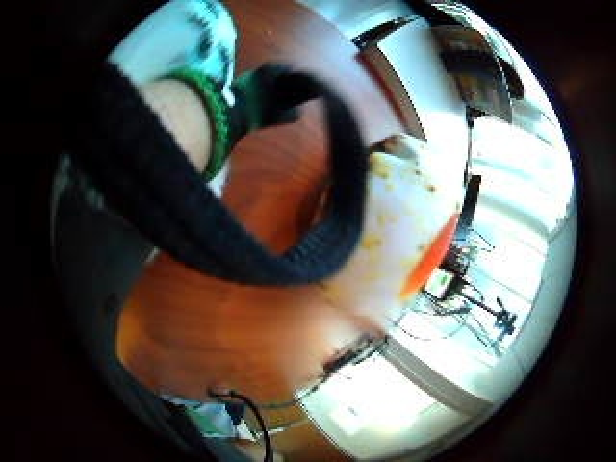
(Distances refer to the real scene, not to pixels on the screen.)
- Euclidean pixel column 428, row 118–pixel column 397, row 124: 50 millimeters
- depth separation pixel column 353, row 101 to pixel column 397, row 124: 26 millimeters
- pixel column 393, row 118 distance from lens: 104 millimeters
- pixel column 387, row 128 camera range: 105 millimeters
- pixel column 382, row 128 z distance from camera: 102 millimeters
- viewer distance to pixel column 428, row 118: 107 millimeters
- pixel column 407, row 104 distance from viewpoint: 90 millimeters
